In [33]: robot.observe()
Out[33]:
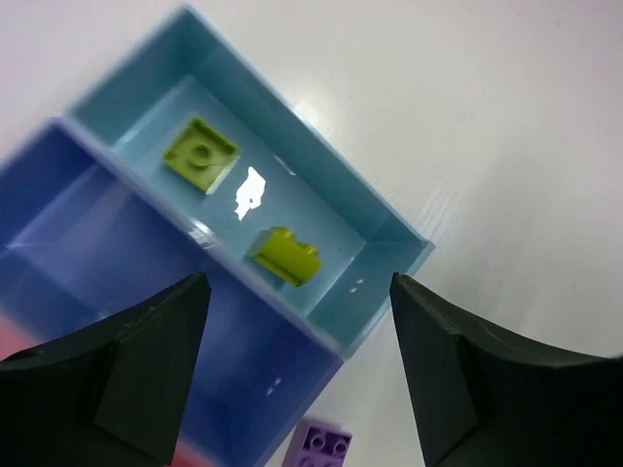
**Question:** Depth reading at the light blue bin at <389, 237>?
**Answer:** 8.9 inches.

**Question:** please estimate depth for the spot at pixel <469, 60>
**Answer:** 11.5 inches.

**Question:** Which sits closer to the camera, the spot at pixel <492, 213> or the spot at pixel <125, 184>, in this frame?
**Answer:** The spot at pixel <125, 184>.

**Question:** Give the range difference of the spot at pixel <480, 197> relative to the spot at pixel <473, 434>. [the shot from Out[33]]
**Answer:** 8.7 inches.

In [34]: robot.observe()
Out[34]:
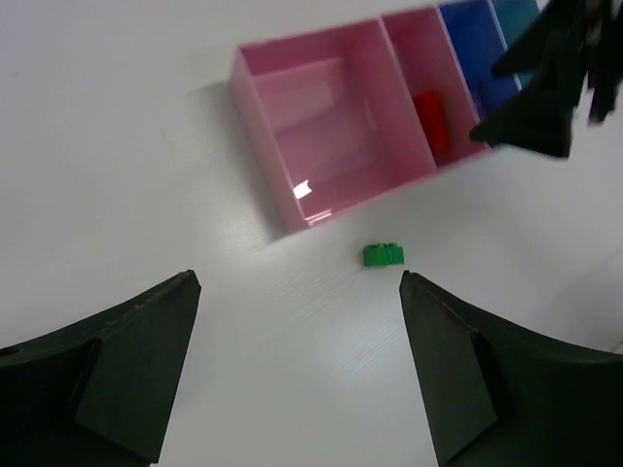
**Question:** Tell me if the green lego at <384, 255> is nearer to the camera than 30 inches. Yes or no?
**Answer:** Yes.

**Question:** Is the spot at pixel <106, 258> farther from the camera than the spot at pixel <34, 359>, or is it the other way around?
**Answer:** The spot at pixel <106, 258>.

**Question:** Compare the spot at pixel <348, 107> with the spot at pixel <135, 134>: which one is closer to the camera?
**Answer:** The spot at pixel <135, 134>.

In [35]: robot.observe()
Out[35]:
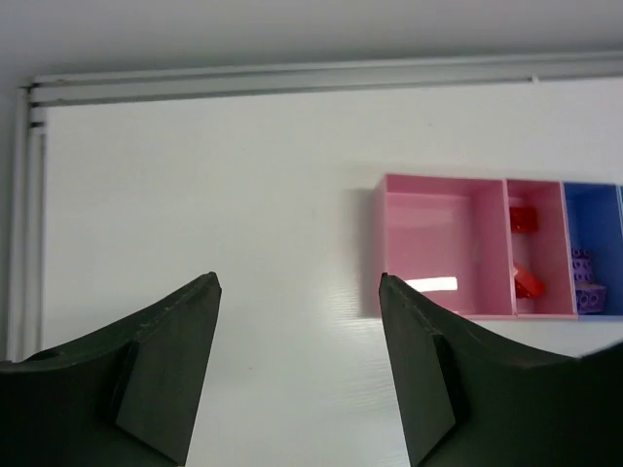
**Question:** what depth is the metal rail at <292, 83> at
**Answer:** 21.3 inches.

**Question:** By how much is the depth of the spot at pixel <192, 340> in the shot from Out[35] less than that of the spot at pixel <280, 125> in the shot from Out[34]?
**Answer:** 11.1 inches.

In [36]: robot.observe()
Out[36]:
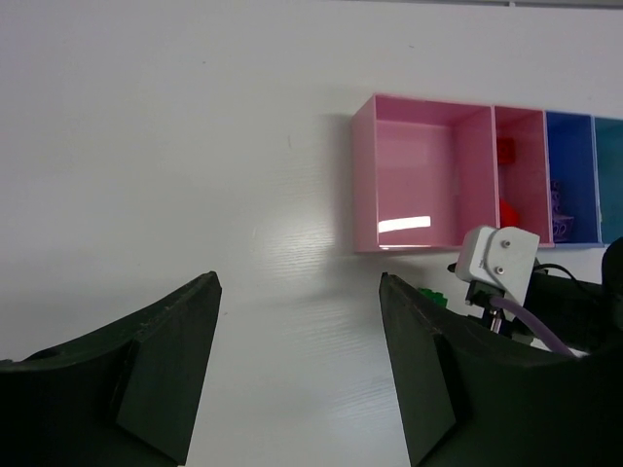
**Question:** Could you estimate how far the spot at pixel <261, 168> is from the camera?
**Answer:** 17.0 inches.

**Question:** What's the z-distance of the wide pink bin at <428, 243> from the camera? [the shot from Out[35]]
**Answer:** 19.9 inches.

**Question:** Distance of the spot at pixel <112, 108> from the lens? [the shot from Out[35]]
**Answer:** 20.0 inches.

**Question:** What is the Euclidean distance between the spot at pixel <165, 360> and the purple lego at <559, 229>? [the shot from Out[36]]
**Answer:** 20.6 inches.

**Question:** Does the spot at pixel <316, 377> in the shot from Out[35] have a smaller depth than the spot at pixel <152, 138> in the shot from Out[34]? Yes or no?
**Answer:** No.

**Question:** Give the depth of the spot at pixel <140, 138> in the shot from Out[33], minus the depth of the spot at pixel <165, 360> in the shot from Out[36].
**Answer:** 5.0 inches.

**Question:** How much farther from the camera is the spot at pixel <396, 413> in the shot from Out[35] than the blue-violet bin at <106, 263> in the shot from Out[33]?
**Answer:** 9.5 inches.

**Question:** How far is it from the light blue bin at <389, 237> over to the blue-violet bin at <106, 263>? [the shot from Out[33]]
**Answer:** 6.5 inches.

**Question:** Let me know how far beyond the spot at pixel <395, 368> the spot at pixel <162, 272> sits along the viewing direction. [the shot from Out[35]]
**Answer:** 13.6 inches.

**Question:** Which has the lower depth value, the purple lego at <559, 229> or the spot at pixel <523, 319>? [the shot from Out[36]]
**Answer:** The spot at pixel <523, 319>.

